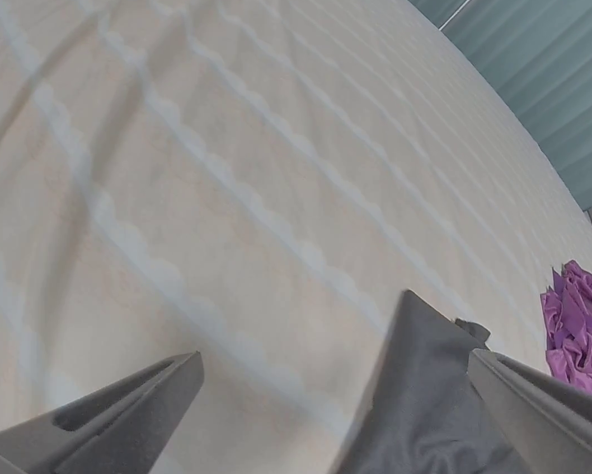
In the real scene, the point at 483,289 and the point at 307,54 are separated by 13.6 inches, point to point.
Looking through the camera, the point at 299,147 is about 9.4 inches away.
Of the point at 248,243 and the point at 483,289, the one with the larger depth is the point at 483,289.
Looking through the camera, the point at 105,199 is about 5.9 inches away.
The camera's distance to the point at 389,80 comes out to 15.1 inches.
